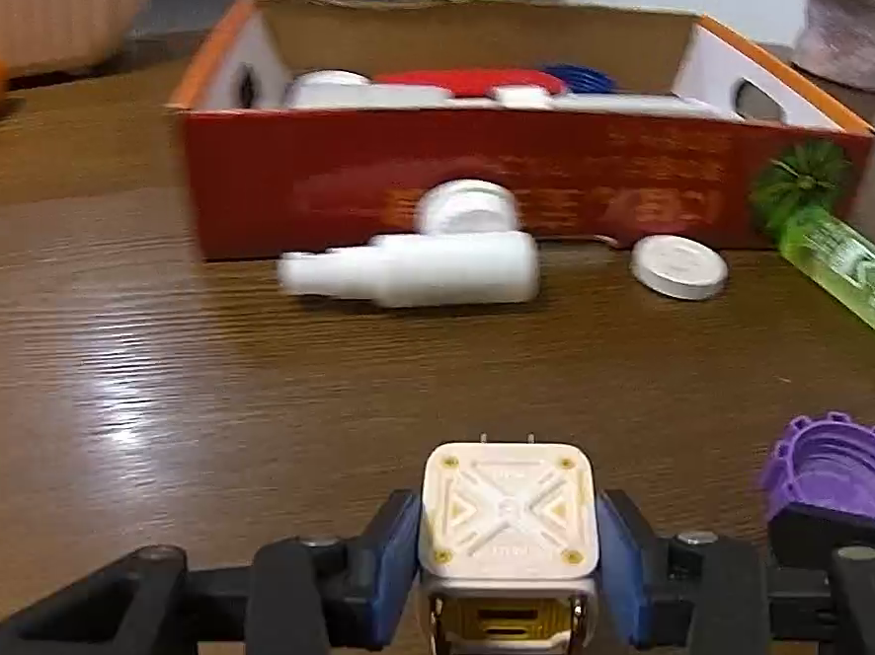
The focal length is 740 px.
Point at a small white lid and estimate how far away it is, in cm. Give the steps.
Pixel: (678, 266)
Edge pixels: (631, 255), (725, 281)
Apparent size = sqrt((725 - 631)^2 + (281 - 255)^2) = 98 px
Actual size ≈ 4.4 cm
Distance from the camera = focal length * actual size / apparent size = 740 * 4.4 / 98 = 33.2 cm
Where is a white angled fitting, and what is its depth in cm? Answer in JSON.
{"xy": [417, 269], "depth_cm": 27.7}
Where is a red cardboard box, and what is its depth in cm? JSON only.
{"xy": [516, 181], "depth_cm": 31.0}
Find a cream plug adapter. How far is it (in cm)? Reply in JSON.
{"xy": [511, 526], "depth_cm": 14.2}
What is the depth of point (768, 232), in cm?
35.3
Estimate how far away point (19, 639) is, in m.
0.063
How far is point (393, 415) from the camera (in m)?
0.244
